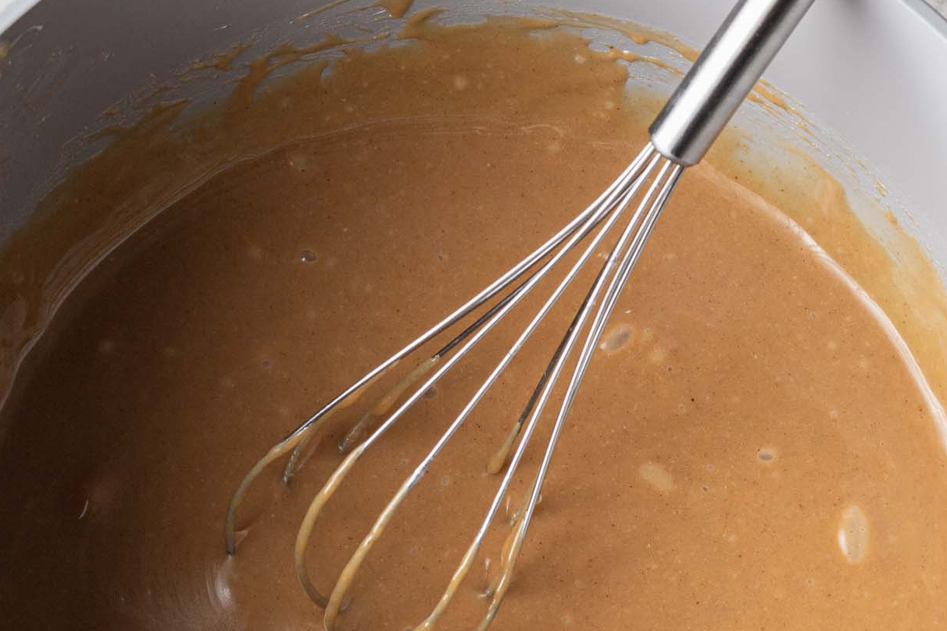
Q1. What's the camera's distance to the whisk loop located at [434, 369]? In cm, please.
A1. 55.0 cm.

